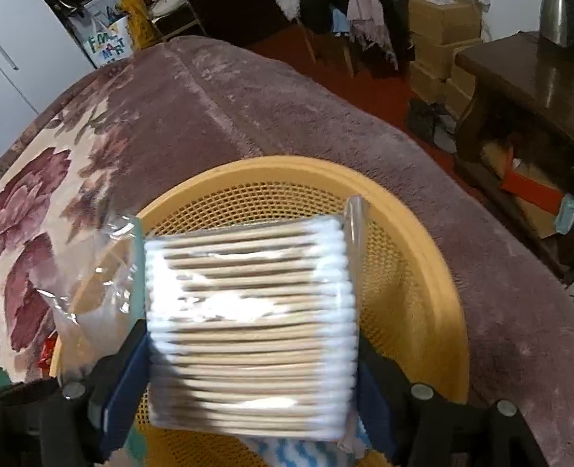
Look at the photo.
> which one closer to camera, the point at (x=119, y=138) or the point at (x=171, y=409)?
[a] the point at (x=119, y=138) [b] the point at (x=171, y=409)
[b] the point at (x=171, y=409)
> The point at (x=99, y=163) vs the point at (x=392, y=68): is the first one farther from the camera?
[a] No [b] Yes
[a] No
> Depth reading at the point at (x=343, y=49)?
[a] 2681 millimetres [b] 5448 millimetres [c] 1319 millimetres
[c] 1319 millimetres
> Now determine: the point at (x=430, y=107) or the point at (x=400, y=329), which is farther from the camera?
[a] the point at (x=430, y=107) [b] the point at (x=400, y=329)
[a] the point at (x=430, y=107)
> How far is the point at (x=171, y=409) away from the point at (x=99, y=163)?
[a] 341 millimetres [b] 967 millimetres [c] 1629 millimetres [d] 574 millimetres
[d] 574 millimetres
